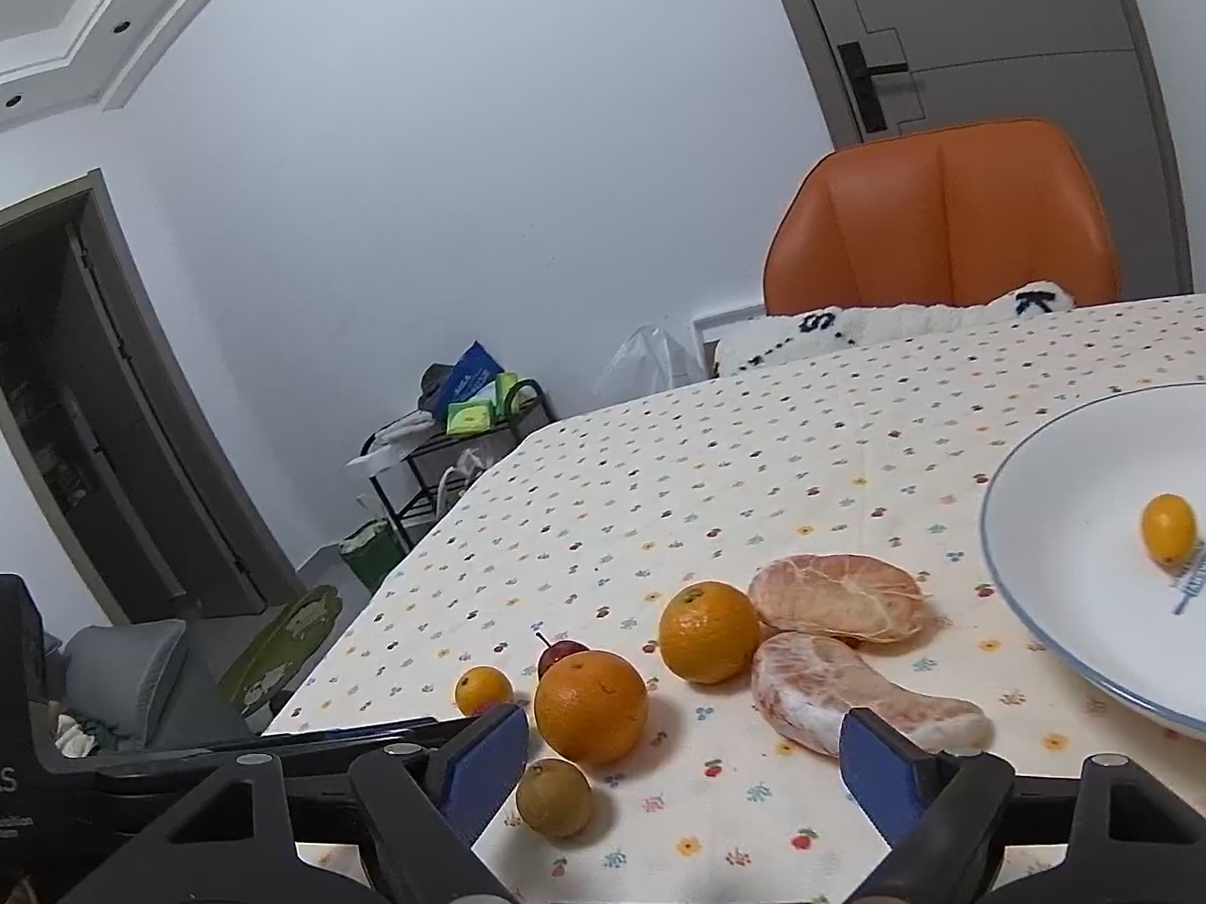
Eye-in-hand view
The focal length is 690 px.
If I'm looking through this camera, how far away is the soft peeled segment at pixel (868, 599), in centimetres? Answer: About 24.5 centimetres.
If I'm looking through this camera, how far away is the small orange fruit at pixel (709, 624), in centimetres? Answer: About 24.8 centimetres.
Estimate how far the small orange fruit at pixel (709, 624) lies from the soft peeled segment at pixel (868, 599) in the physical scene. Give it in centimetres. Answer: Around 5.9 centimetres.
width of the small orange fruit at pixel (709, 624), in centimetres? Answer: I'd estimate 3.8 centimetres.
